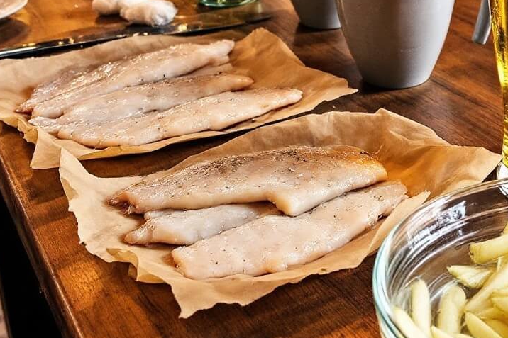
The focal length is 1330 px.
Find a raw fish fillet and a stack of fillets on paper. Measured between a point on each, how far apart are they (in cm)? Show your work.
Raw fish fillet: pixel (261, 179), depth ≈ 81.8 cm
Stack of fillets on paper: pixel (261, 209), depth ≈ 81.2 cm
Offset in the image plane ≈ 1.8 cm
Depth offset = 81.8 − 81.2 = 0.6 cm
Straight-line distance = √(offset in the image plane² + depth offset²) = √(1.8² + 0.6²) = 1.9 cm
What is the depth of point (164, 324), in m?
0.726
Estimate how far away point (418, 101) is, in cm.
98.3
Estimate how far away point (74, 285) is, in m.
0.759
